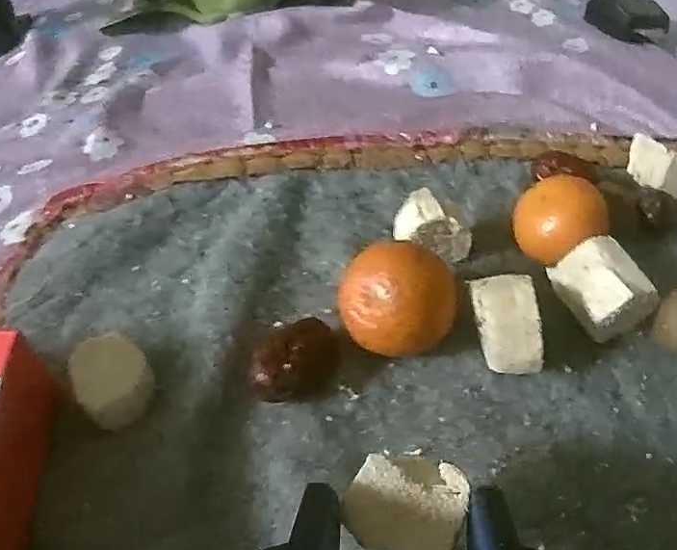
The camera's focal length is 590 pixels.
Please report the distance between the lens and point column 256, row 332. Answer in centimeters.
Estimated at 19.0 centimeters.
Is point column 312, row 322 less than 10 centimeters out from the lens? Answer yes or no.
no
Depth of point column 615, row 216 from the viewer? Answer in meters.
Maybe 0.200 meters.
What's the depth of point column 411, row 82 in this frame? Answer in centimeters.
Maybe 30.5 centimeters.
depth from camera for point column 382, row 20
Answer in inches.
I'd estimate 14.4 inches.
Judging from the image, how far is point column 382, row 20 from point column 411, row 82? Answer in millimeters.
Estimated: 89 millimeters.
